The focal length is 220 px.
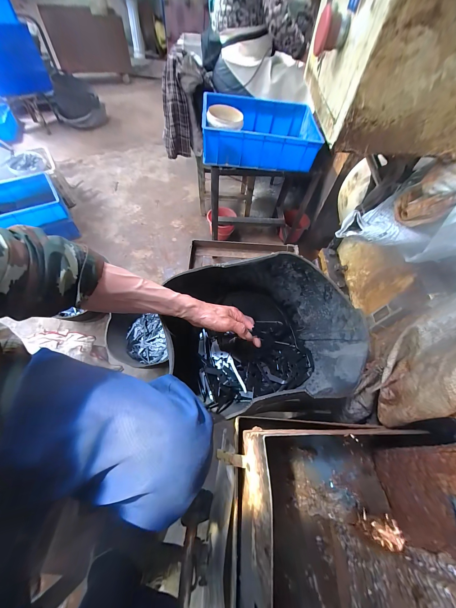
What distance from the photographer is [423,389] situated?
26.8 cm

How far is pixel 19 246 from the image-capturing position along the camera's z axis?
9.72 inches

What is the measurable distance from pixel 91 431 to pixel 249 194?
180.9 cm

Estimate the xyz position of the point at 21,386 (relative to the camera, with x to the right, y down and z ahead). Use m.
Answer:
(-0.270, 0.107, 0.282)

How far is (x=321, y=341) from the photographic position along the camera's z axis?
1.801 feet

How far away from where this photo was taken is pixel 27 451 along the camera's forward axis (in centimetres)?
22.8

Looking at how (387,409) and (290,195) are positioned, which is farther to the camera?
(290,195)

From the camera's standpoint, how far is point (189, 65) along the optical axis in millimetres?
1081

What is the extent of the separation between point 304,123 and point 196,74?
0.620m

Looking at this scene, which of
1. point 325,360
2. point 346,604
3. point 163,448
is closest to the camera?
point 163,448

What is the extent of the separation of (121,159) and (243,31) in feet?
5.679

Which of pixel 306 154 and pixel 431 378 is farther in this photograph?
pixel 306 154

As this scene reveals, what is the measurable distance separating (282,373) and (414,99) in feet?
1.626

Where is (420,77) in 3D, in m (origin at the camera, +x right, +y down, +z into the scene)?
(0.195, -0.229, 0.219)

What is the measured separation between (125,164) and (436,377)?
281.1cm

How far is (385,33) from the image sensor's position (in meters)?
0.195

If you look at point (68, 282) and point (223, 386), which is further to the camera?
point (223, 386)

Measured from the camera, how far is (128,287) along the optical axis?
13.86 inches

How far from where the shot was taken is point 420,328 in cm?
32.0

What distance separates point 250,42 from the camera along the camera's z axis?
1.066 m

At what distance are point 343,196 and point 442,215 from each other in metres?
0.405

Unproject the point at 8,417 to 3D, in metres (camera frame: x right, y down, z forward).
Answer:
(-0.257, 0.133, 0.253)

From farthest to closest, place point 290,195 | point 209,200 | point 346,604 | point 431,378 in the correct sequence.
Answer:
point 290,195, point 209,200, point 346,604, point 431,378
